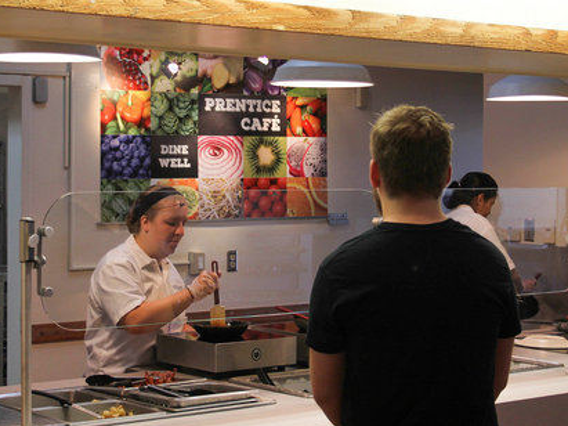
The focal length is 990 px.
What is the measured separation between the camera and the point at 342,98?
6.40m

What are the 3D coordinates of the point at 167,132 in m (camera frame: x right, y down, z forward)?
(-0.65, -0.46, 5.61)

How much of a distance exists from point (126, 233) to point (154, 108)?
307cm

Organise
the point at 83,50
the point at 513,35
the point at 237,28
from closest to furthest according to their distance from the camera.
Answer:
the point at 237,28 < the point at 513,35 < the point at 83,50

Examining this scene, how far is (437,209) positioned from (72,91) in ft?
12.9

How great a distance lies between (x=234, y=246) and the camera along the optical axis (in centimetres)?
267

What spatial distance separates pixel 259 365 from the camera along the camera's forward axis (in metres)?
3.14

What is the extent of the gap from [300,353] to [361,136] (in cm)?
333

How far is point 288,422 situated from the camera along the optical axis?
2492 millimetres

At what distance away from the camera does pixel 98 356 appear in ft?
10.9

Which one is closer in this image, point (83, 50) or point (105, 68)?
point (83, 50)

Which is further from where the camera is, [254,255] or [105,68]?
[105,68]

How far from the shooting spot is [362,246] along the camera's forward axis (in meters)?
1.63

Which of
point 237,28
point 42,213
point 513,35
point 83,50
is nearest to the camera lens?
point 237,28

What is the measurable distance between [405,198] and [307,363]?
172 cm

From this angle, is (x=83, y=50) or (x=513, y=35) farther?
(x=83, y=50)

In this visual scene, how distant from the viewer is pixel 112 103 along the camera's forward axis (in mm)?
5403

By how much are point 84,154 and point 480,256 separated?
3932mm

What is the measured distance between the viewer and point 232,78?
588 cm

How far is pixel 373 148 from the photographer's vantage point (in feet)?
5.58

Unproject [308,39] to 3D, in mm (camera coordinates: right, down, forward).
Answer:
(63, -439, 2512)

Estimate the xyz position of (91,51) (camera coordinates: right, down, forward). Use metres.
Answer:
(-0.66, -0.56, 3.43)

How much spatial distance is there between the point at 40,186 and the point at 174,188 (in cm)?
274
